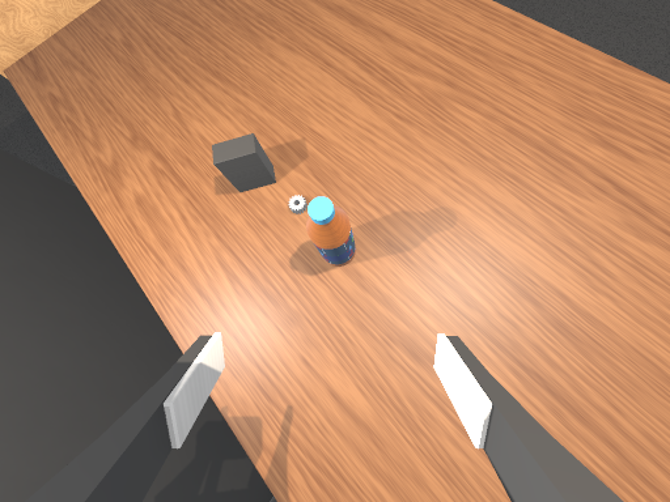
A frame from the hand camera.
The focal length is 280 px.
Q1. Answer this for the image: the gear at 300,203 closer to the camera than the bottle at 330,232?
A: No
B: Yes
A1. A

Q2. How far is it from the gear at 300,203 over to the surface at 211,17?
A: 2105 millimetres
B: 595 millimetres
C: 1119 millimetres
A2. B

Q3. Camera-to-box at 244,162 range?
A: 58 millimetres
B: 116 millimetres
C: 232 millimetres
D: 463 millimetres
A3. D

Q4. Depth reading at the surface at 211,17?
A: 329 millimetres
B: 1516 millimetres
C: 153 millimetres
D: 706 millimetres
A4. D

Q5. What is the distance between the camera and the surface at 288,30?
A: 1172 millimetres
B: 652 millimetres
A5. B

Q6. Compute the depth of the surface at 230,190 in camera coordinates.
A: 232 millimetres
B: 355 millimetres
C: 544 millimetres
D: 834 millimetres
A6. C

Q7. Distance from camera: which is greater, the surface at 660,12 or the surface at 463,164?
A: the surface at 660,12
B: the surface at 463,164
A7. A

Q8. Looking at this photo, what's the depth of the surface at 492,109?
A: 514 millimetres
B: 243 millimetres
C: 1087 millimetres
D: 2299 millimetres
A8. A

